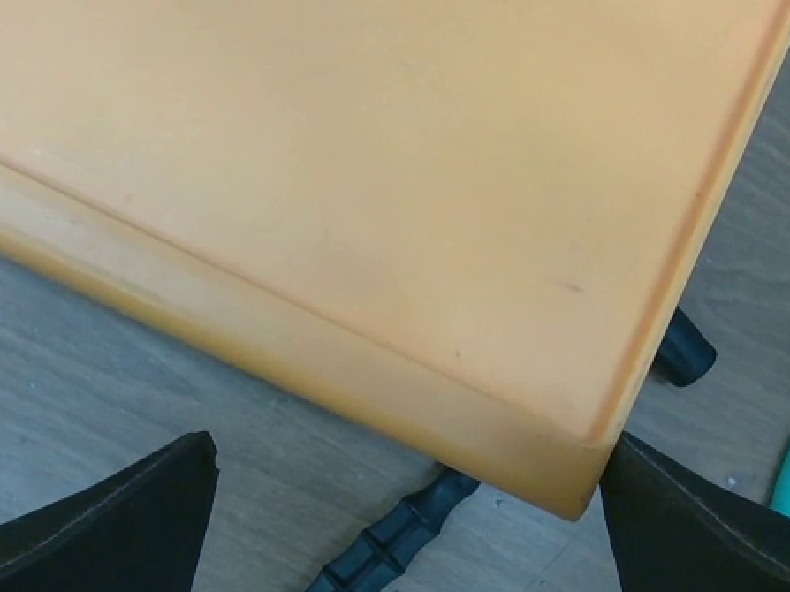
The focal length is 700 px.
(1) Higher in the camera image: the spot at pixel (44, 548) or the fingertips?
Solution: The fingertips are higher in the camera image.
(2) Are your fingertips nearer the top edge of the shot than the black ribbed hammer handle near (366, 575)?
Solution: Yes.
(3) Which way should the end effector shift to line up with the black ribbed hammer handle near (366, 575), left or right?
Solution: Left, that's it.
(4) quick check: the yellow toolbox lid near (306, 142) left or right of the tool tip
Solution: Looks like left.
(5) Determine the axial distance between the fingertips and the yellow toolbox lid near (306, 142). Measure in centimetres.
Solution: It's 3.7 centimetres.
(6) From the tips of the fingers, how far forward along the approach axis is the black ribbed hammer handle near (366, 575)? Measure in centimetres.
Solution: About 2.6 centimetres, forward only.
